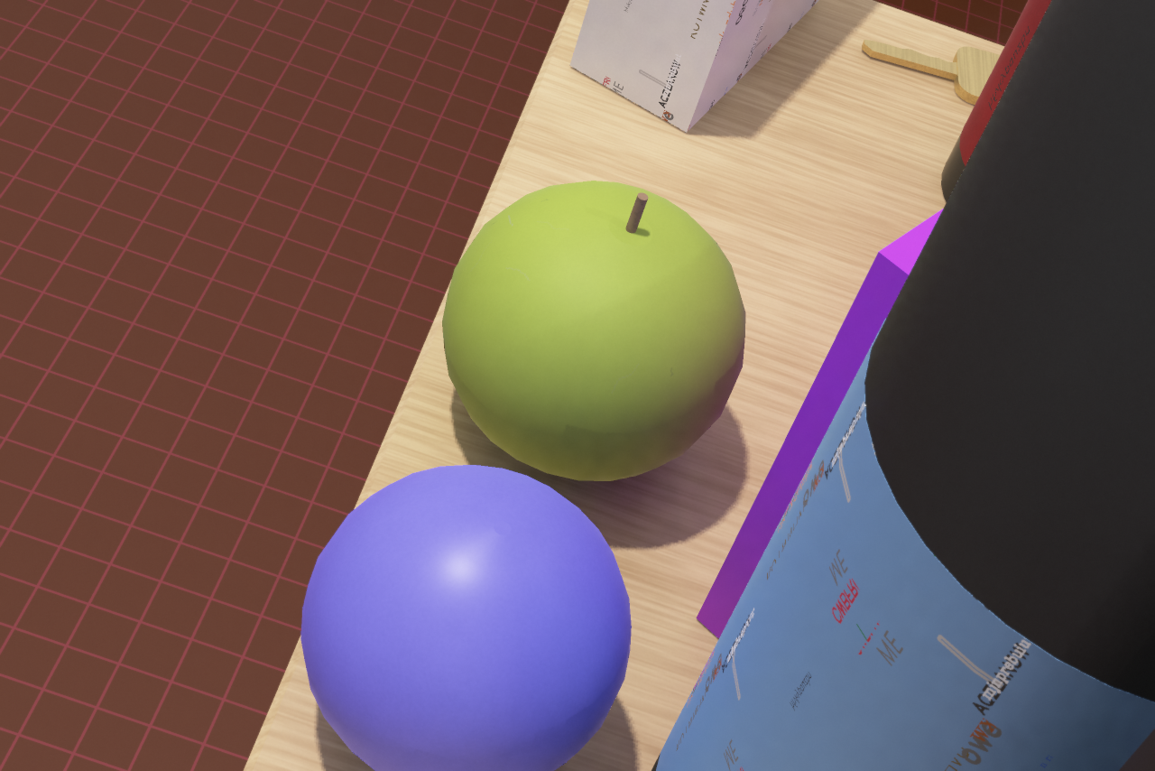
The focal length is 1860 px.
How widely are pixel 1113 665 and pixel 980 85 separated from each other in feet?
1.308

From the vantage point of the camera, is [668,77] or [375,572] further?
[668,77]

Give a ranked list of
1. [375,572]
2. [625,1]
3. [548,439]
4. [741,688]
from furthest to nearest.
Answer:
[625,1], [548,439], [375,572], [741,688]

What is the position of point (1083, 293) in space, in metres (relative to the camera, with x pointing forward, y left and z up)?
(0.221, -0.060, 0.011)

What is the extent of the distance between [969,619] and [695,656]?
18.2 cm

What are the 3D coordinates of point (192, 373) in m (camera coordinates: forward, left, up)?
(1.710, 0.353, 0.011)

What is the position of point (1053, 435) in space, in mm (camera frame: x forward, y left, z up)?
(231, -59, -6)

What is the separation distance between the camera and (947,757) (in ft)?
0.882

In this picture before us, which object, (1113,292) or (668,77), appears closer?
(1113,292)

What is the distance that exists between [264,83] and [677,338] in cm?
166.6

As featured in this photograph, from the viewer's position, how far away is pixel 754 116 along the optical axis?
57.8 centimetres

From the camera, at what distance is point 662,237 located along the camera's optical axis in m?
0.425

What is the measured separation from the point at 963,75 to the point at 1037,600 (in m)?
0.399

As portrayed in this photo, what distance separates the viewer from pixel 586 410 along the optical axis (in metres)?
0.416

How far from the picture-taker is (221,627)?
1.532 metres

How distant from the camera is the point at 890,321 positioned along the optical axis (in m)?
0.271

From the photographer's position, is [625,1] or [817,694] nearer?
[817,694]

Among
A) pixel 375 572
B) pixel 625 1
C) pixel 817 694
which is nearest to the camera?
pixel 817 694

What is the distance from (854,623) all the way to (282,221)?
1648 mm

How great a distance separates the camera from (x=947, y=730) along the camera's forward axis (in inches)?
10.48

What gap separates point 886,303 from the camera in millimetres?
357

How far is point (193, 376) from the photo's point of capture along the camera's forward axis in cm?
170.8

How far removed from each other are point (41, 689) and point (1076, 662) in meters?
1.315
